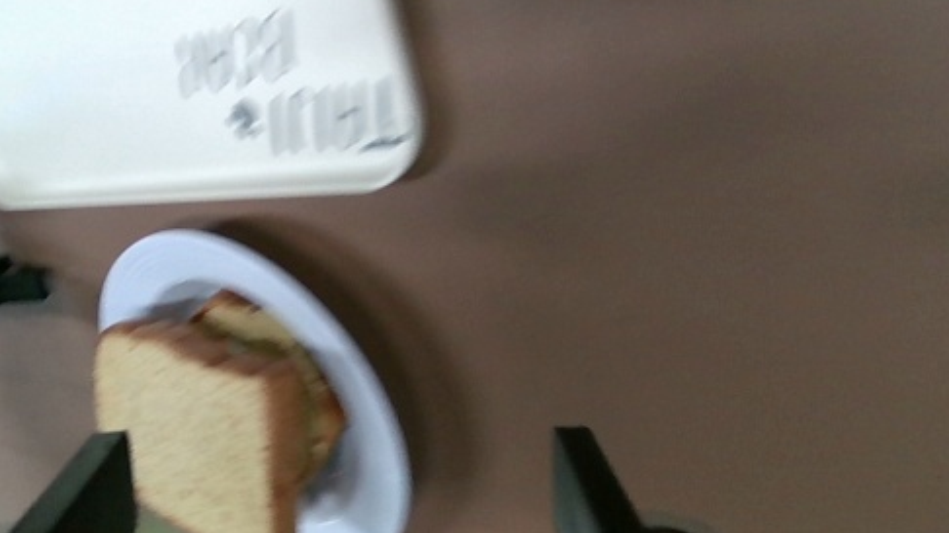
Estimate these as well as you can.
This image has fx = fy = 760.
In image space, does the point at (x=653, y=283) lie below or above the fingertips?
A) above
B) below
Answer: A)
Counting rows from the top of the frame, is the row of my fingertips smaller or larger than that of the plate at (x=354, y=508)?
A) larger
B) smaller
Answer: B)
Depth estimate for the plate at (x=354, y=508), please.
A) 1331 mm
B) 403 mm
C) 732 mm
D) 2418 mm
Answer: B)
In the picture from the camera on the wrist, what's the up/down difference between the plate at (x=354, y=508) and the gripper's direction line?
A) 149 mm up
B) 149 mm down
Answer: B)
